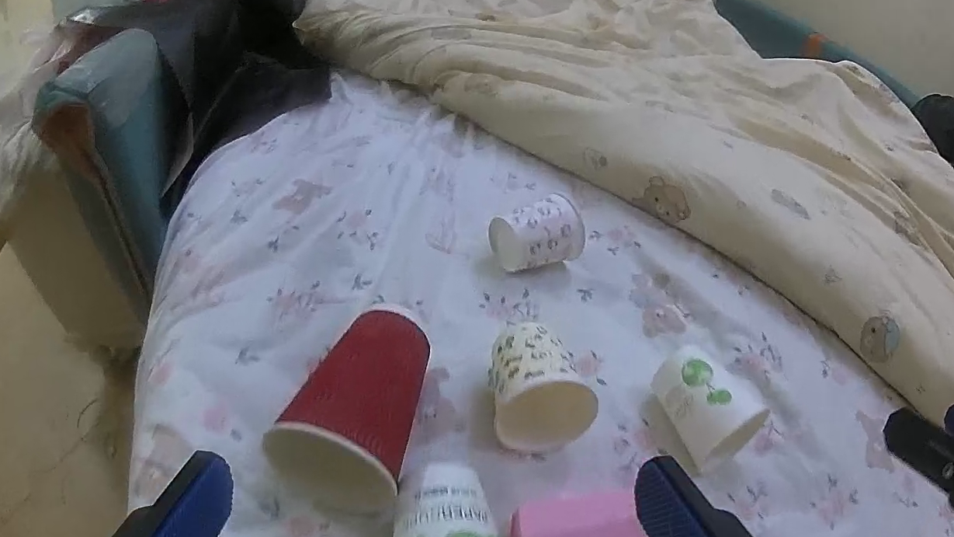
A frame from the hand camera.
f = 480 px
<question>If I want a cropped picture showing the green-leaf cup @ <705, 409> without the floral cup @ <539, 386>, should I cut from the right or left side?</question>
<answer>Left.</answer>
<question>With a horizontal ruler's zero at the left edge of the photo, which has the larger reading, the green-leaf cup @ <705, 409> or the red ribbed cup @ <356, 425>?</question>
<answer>The green-leaf cup.</answer>
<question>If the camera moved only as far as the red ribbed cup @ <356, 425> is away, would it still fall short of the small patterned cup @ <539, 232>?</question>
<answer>Yes.</answer>
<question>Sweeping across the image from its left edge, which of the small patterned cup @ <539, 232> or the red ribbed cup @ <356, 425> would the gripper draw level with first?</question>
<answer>The red ribbed cup.</answer>
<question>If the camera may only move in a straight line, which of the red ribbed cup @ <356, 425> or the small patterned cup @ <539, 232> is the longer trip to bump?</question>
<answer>The small patterned cup.</answer>
